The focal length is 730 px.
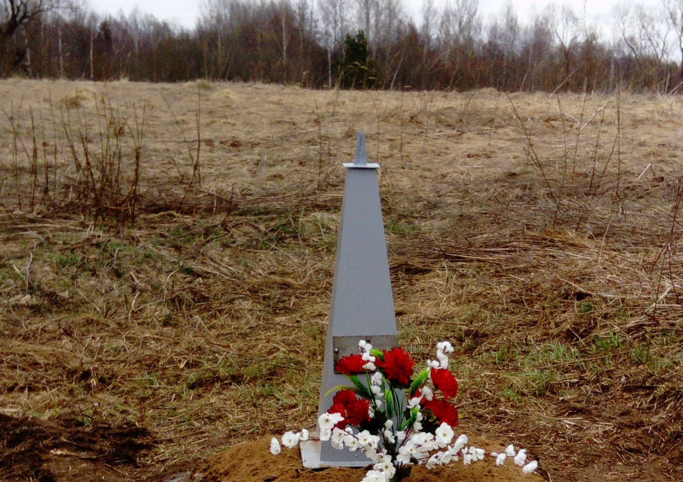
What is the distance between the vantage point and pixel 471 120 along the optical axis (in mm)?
11884

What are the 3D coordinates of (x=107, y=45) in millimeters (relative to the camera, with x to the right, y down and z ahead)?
(-9839, -8221, 30936)

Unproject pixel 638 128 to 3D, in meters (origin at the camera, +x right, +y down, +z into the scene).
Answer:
(4.65, -1.76, 11.25)

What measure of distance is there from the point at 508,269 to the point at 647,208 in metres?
2.43

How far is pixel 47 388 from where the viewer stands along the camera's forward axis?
4.24 m

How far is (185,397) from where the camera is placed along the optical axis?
166 inches

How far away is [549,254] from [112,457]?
12.4ft

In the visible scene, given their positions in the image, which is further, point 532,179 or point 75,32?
point 75,32

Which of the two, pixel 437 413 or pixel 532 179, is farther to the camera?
pixel 532 179

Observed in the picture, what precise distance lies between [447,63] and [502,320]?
33.9 ft

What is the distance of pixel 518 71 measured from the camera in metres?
14.8

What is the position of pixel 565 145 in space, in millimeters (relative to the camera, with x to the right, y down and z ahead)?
(2730, -1161, 8784)

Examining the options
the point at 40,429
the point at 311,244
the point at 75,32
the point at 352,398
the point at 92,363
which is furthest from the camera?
the point at 75,32

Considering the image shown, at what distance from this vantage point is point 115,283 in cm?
590

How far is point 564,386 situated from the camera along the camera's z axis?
13.0ft

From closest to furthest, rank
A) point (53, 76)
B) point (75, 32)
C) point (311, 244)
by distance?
point (311, 244), point (53, 76), point (75, 32)

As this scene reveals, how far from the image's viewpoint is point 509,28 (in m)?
35.4

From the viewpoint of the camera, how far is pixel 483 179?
8.73m

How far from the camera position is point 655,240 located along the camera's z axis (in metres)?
6.11

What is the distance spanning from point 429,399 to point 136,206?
5670mm

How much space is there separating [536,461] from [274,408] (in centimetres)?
202

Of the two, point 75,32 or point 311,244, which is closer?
point 311,244

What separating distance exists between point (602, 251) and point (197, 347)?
3.18 meters
